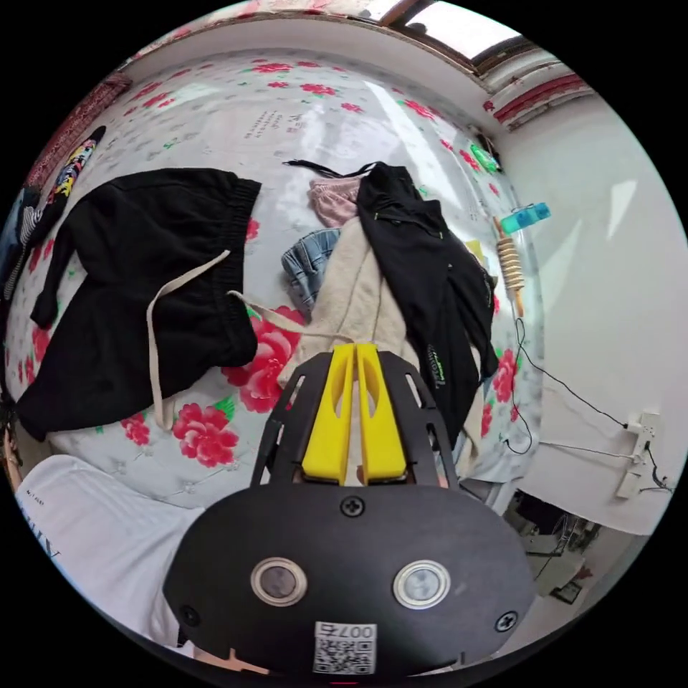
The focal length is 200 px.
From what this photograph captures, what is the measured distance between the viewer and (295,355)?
0.329 meters

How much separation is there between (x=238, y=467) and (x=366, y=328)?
0.363 m

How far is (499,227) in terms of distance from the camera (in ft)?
1.853

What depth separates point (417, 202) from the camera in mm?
387

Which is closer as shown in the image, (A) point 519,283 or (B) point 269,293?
(B) point 269,293

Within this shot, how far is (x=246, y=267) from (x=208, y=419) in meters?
0.289

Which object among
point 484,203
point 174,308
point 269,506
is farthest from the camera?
point 484,203

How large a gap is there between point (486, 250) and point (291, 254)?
679mm

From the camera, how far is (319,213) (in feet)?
1.188

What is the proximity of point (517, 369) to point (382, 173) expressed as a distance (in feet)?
2.775

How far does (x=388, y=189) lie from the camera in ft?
1.191

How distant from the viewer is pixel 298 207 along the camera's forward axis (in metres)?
0.358

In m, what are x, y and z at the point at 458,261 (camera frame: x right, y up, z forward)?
(0.247, 0.190, 0.373)

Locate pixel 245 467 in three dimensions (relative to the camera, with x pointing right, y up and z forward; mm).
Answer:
(-195, -231, 323)

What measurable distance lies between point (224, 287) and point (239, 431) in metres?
0.261

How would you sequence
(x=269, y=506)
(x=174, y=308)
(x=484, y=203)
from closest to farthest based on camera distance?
(x=269, y=506), (x=174, y=308), (x=484, y=203)

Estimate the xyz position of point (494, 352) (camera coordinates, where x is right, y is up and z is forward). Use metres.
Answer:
(0.417, -0.011, 0.471)

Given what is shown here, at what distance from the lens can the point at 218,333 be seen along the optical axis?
0.967 feet

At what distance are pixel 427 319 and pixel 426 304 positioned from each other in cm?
2.8

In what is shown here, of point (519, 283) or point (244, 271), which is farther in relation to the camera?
point (519, 283)

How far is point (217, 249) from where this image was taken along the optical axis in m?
0.301

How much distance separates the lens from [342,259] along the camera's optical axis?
13.34 inches

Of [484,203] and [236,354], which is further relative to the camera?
[484,203]
